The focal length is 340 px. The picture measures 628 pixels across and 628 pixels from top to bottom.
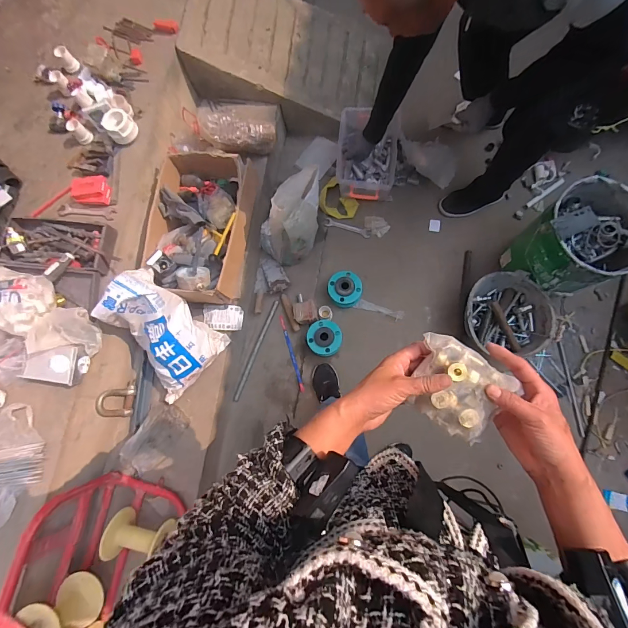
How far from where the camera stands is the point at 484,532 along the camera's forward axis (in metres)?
0.347

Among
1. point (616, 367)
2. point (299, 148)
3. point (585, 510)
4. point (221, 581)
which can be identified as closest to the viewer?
point (221, 581)

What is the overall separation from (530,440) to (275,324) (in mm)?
1063

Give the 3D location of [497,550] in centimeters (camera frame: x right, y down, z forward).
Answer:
(18.0, 23.1, 33.1)

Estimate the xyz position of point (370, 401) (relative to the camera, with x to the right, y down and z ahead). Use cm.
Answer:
(6.4, 9.9, 38.3)

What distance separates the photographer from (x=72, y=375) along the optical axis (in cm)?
97.8

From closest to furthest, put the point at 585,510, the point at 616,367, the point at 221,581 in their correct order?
1. the point at 221,581
2. the point at 585,510
3. the point at 616,367

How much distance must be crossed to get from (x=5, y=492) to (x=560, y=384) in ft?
5.968

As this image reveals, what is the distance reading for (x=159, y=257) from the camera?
3.331 feet

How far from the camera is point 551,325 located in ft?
3.827

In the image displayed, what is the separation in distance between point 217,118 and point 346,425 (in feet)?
4.166

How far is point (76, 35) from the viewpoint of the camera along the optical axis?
4.169ft

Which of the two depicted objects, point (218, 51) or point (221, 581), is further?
point (218, 51)

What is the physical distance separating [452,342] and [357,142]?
3.903 ft

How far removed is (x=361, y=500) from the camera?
1.226 ft

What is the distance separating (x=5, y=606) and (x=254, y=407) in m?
0.791

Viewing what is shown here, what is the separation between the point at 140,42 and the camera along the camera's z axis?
1.239m

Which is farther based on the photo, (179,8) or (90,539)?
(179,8)

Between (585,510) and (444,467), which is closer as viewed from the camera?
(585,510)

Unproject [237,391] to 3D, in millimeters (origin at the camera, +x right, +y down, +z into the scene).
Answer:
(-291, 296, 1301)

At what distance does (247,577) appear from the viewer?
0.232 meters

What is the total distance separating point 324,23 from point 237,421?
175.4 centimetres

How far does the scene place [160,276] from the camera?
1.087 m
